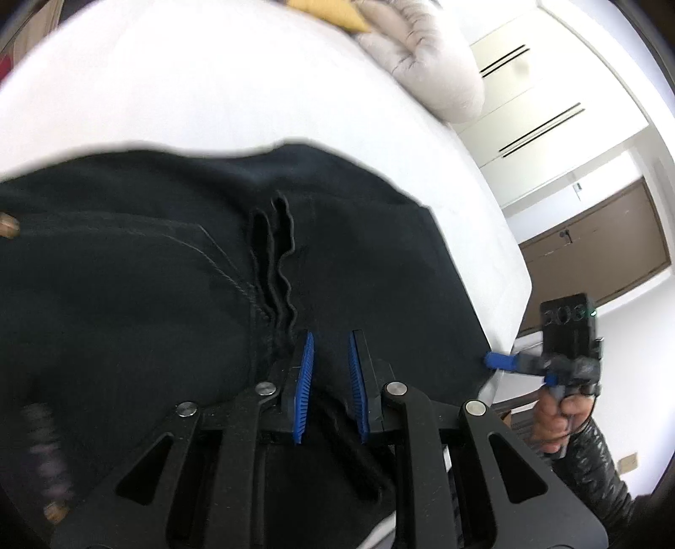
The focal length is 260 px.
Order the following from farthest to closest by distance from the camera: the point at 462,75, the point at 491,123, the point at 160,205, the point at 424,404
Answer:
the point at 491,123 → the point at 462,75 → the point at 160,205 → the point at 424,404

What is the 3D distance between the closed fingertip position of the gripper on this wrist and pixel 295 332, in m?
0.03

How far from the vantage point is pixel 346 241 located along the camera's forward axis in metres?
0.20

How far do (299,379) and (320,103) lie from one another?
36.3cm

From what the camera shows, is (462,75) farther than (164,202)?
Yes

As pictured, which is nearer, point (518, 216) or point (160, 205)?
point (160, 205)

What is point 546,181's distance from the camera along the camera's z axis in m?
1.75

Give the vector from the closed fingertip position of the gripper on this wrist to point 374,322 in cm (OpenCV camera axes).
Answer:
(3.2, 0.2, 6.5)

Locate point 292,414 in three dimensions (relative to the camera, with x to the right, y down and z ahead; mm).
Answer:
(-12, 42, 69)

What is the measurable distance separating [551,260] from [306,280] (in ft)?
10.76

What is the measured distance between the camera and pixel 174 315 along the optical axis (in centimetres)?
11.8

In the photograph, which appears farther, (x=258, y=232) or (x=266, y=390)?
(x=258, y=232)

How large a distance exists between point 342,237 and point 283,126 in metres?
0.14

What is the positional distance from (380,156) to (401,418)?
36.6cm

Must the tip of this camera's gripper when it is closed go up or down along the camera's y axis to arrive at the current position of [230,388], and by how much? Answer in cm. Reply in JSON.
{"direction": "down", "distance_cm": 2.4}

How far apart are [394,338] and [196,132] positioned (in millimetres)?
236

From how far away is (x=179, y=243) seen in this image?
13.2 centimetres

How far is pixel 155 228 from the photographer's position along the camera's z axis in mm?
124

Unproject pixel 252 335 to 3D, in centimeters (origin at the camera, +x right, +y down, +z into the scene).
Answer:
(-4.5, 3.4, 13.8)

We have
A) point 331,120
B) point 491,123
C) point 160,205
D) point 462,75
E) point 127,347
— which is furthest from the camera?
point 491,123

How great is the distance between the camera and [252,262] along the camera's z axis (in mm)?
157

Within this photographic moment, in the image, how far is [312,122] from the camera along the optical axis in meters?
0.28

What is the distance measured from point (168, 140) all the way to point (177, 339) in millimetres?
146

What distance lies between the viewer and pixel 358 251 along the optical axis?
0.21 metres

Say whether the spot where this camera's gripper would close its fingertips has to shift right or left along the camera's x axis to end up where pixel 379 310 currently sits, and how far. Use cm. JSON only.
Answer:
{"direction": "right", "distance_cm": 3.7}

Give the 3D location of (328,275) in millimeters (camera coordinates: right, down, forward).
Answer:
(-3, 1, 184)

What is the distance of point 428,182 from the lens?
0.45 metres
